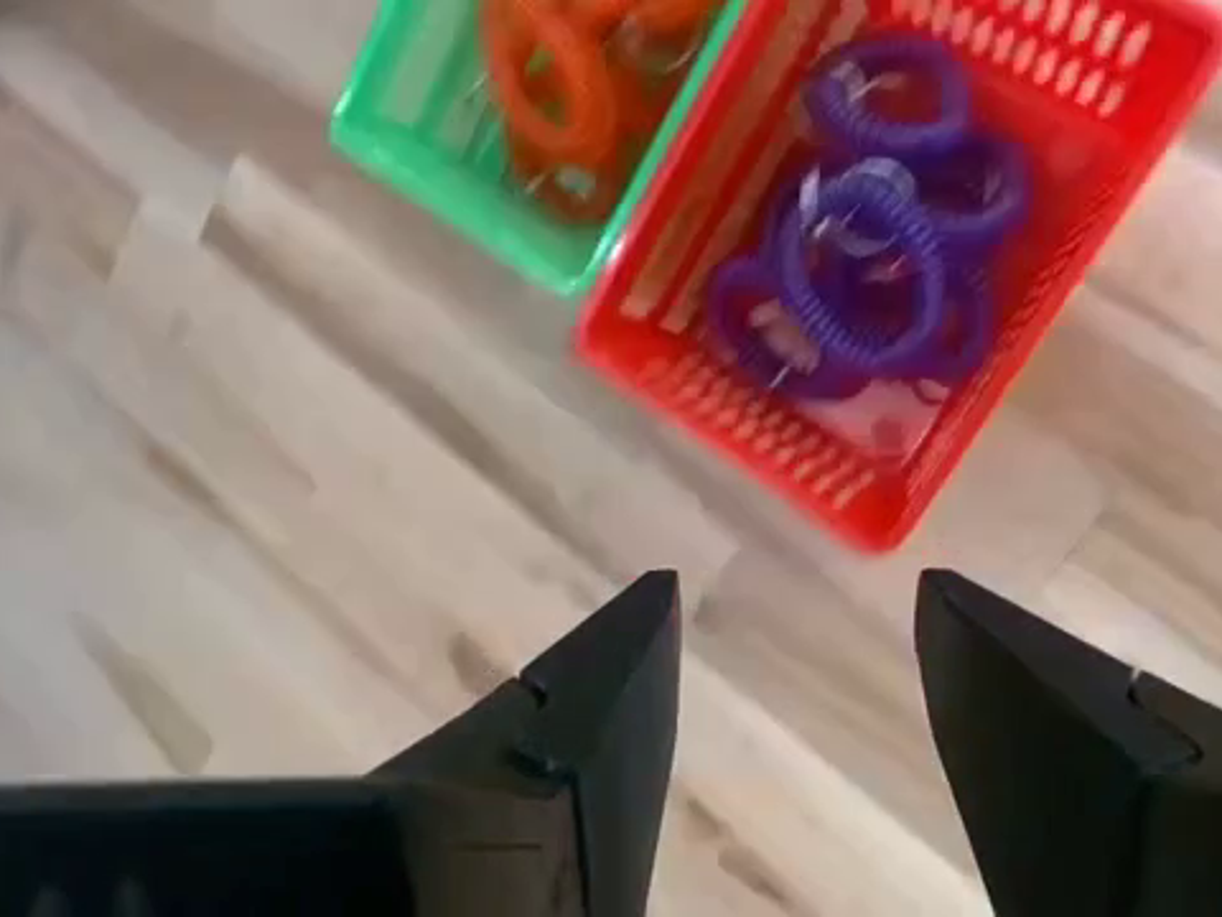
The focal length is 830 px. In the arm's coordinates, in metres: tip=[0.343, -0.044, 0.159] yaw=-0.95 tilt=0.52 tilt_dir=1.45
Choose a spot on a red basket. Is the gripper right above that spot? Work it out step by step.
Red basket: at (1093, 67)
Spot straight below the gripper: (966, 513)
Offset right in the image ≈ 0.035 m
Offset up in the image ≈ 0.123 m
Image right, in the arm's axes = (cos(yaw), sin(yaw)) = (cos(-0.95), sin(-0.95)) = (0.582, -0.813)
Image up, in the arm's axes = (-sin(yaw), cos(yaw)) = (0.813, 0.582)
Move = offset right × image right + offset up × image up = 0.035 × (0.582, -0.813) + 0.123 × (0.813, 0.582) = (0.120, 0.043) m
New position = tip + move = (0.343, -0.044) + (0.120, 0.043) = (0.463, -0.001) m
Length of the move = √(0.120² + 0.043²) = 0.127 m
Lined up (within 0.02 m)? 0.127 ≥ 0.02, so no
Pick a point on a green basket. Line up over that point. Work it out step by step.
Green basket: at (416, 136)
Spot straight below the gripper: (966, 513)
Offset right in the image ≈ -0.180 m
Offset up in the image ≈ 0.128 m
Image right, in the arm's axes = (cos(yaw), sin(yaw)) = (cos(-0.95), sin(-0.95)) = (0.582, -0.813)
Image up, in the arm's axes = (-sin(yaw), cos(yaw)) = (0.813, 0.582)
Move = offset right × image right + offset up × image up = -0.180 × (0.582, -0.813) + 0.128 × (0.813, 0.582) = (-0.001, 0.221) m
New position = tip + move = (0.343, -0.044) + (-0.001, 0.221) = (0.342, 0.177) m
Length of the move = √((-0.001)² + 0.221²) = 0.221 m
Lined up to begin with (within 0.02 m)? 0.221 ≥ 0.02, so no
